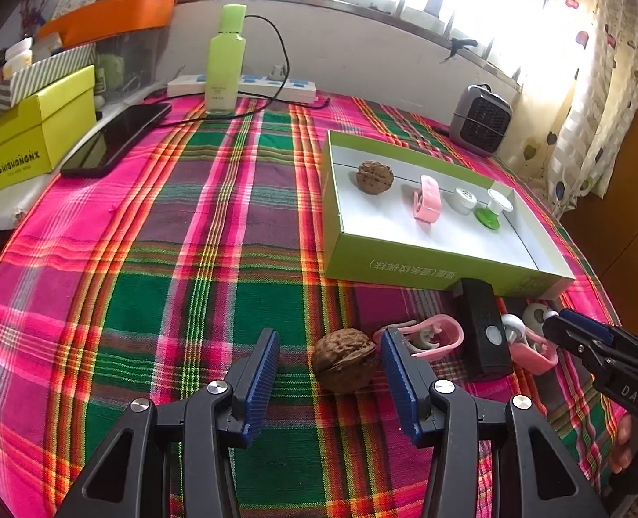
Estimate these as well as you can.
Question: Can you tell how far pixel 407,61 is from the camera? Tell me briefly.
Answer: 50.0 centimeters or so.

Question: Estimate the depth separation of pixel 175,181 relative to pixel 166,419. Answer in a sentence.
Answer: I'd say 13.2 centimeters.

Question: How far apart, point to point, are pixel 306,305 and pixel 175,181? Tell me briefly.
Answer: Just about 15.1 centimeters.

